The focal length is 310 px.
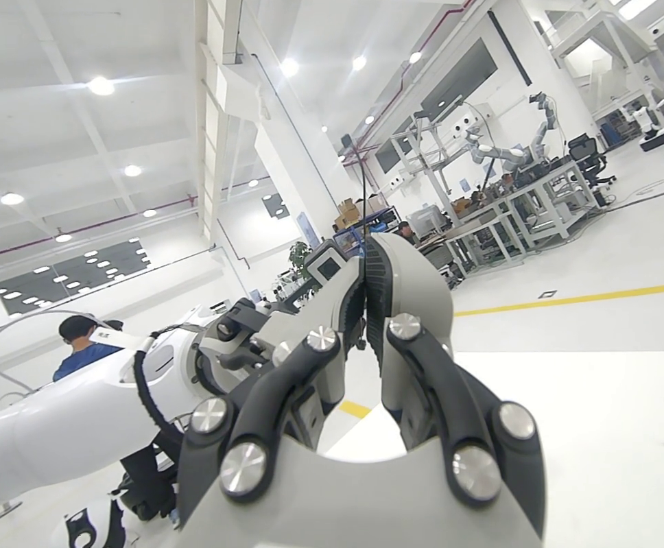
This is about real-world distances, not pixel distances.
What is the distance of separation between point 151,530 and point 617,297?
11.479 ft

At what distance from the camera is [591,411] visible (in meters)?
0.38

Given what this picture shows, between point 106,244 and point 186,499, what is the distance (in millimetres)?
7671

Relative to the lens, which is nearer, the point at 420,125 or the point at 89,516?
the point at 89,516

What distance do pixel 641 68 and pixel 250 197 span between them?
7329 millimetres

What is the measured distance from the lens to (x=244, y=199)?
6604 mm

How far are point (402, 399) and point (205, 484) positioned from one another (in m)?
0.05

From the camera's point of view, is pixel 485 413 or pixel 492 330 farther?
pixel 492 330

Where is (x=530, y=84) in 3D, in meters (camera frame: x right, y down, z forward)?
(3.451, -3.286, 4.738)

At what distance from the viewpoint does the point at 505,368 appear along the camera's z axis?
0.56m

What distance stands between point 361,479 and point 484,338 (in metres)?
2.54

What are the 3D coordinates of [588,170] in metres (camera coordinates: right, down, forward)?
(3.796, -1.530, 4.026)

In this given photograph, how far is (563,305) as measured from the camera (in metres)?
2.06

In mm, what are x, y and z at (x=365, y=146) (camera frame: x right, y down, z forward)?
(786, -2838, 6525)

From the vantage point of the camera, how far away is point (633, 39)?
164.57 inches

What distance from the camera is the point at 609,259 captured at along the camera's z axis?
228.3 centimetres

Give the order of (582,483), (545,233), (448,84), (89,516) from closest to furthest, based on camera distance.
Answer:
(582,483) → (89,516) → (545,233) → (448,84)

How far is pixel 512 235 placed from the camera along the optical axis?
3.59 meters

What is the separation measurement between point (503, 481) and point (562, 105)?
21.695 feet

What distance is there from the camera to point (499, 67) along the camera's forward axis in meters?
4.97

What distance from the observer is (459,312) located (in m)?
3.08

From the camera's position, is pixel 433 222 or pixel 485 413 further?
pixel 433 222

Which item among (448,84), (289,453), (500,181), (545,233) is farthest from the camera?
(448,84)
